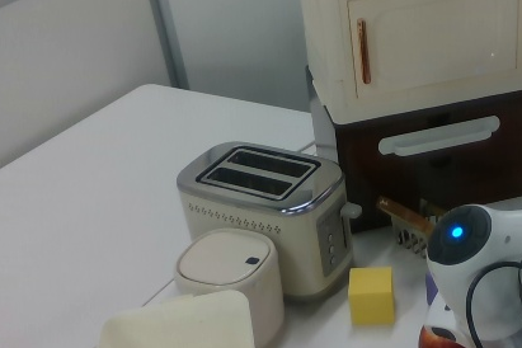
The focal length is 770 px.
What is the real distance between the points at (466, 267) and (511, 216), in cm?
6.8
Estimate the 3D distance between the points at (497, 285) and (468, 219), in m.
0.068
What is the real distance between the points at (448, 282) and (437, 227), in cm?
5.5
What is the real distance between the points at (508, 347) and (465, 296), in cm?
10.2
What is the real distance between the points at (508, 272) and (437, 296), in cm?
16.2
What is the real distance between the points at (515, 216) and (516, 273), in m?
0.057
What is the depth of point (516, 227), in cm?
72.7
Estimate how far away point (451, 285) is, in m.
0.735
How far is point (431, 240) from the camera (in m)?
0.752
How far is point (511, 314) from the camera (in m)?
0.773
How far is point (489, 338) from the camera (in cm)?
79.2
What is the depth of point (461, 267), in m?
0.715
